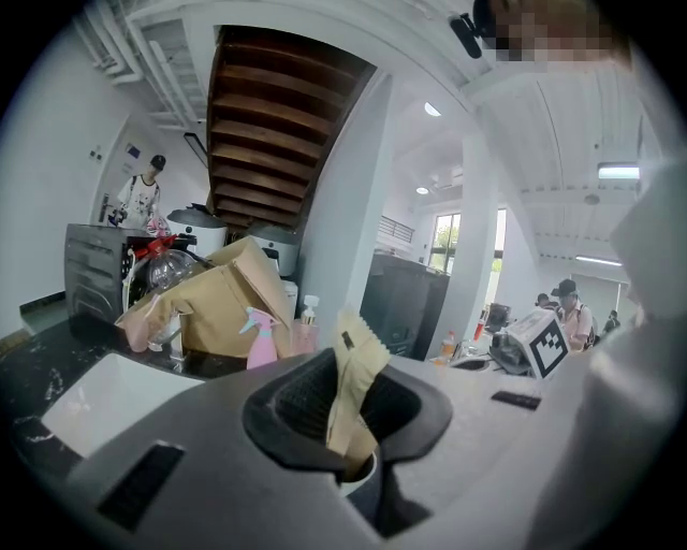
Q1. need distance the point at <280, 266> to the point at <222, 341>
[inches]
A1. 42.9 inches

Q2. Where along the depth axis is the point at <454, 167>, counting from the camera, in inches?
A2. 57.3 inches

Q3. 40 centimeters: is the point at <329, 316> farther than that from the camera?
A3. yep

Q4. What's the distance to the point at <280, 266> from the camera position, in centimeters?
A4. 144.7 centimeters

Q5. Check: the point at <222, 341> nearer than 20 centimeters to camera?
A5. nope

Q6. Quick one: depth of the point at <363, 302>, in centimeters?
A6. 102.7 centimeters

